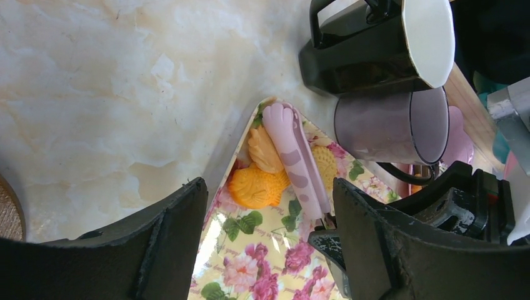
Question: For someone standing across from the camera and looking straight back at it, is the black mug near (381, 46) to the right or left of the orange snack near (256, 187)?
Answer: Left

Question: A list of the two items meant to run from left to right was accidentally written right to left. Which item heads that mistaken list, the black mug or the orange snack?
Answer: The black mug

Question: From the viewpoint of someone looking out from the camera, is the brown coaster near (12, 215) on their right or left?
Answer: Left

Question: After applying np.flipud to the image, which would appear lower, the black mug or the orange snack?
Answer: The black mug

